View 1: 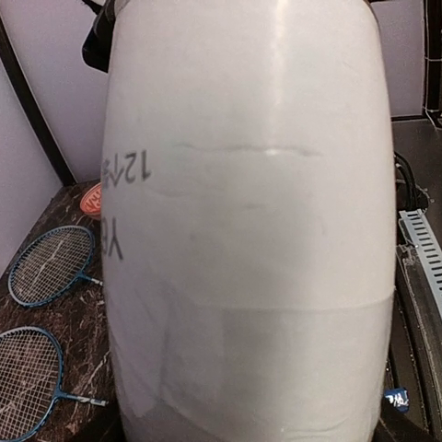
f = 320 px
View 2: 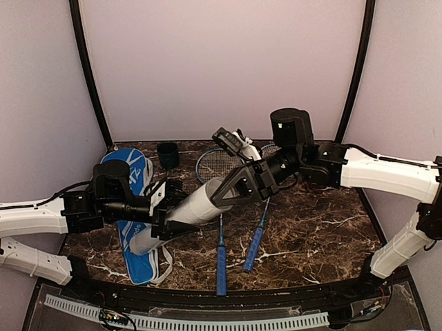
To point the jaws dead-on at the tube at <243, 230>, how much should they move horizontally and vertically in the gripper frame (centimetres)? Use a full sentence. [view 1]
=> Centering the claw on the tube at <243, 230> means moving it 0 cm left and 7 cm up.
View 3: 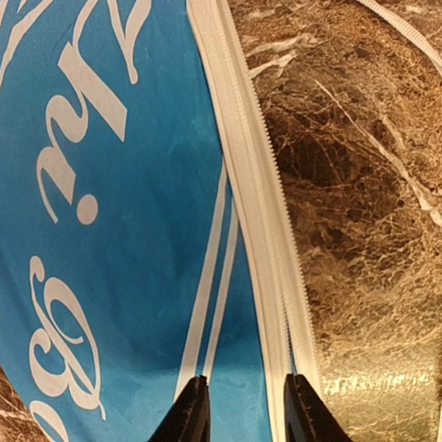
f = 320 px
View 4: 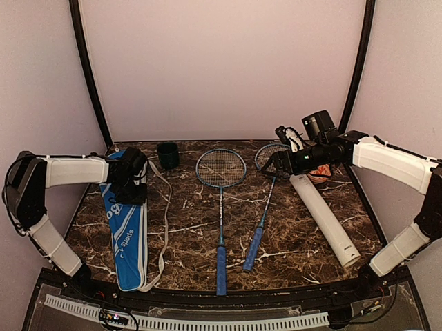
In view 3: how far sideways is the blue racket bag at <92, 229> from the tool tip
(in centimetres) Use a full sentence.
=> Seen from the wrist camera, the blue racket bag at <92, 229> is offset from the fingertips by 6 cm left.
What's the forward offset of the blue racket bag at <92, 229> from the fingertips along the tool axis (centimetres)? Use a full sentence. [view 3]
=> The axial distance from the jaws to the blue racket bag at <92, 229> is 5 cm.
